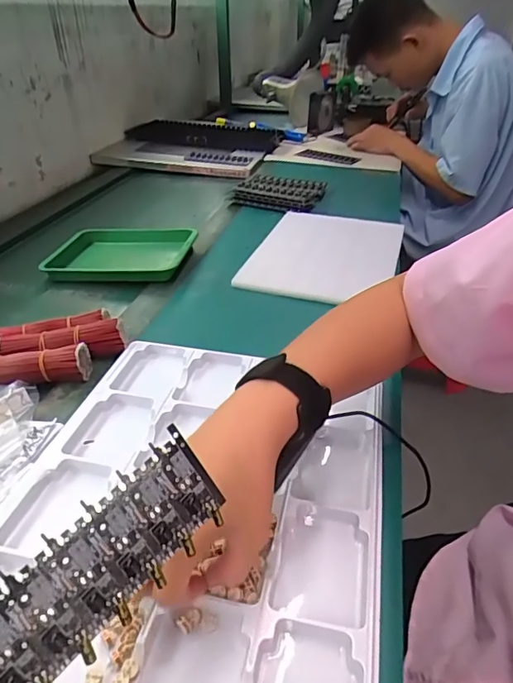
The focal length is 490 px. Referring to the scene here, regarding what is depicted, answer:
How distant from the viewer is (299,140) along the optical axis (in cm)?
140.5

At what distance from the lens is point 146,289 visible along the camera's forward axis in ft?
2.229

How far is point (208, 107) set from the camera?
1925 mm

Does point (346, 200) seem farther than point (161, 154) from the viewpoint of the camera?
No

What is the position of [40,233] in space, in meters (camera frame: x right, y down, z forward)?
(-0.404, -0.202, 0.913)

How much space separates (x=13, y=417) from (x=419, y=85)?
4.137 ft

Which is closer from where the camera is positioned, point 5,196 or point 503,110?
point 5,196

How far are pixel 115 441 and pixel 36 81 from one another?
3.215 feet

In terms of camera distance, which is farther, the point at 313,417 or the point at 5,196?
the point at 5,196

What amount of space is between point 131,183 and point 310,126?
0.594 m

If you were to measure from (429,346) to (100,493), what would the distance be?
0.279m

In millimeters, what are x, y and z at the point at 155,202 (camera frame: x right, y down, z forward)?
(-235, -326, 1139)

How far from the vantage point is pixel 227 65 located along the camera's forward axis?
1.831 m

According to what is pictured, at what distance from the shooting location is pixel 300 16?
7.786 ft

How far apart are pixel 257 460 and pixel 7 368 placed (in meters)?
0.336

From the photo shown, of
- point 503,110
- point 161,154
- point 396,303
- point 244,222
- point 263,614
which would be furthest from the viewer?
point 161,154

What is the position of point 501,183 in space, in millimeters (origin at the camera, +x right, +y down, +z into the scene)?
(624, -402, 1243)

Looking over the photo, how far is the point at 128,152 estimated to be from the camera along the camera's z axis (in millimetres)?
1290

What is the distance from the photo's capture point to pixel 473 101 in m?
1.101

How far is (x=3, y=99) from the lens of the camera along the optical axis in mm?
994

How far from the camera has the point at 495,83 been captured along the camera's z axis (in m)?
1.093

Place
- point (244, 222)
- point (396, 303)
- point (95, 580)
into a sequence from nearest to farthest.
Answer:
point (95, 580)
point (396, 303)
point (244, 222)

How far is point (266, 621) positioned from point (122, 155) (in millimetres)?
1239
